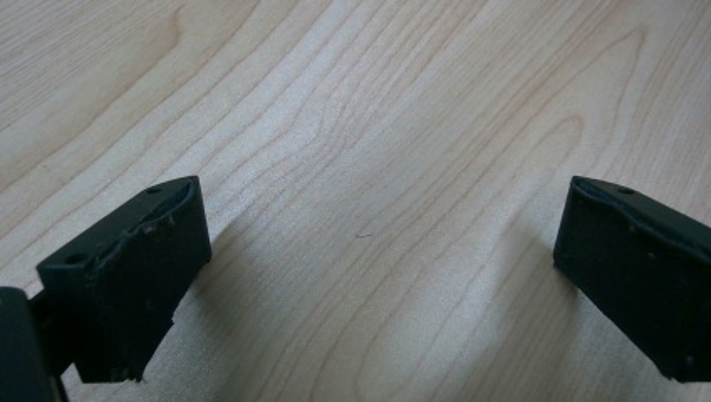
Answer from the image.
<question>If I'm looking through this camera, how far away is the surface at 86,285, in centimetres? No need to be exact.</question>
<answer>5 cm from the camera.</answer>
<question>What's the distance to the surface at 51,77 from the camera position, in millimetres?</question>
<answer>Roughly 118 mm.</answer>
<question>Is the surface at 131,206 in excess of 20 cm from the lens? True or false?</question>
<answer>false</answer>
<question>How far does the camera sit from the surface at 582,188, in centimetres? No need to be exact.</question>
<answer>It's 8 cm away.</answer>
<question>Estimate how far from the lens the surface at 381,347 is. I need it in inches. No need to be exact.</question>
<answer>It's about 3 in away.</answer>
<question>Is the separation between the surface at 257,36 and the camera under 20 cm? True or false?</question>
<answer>true</answer>
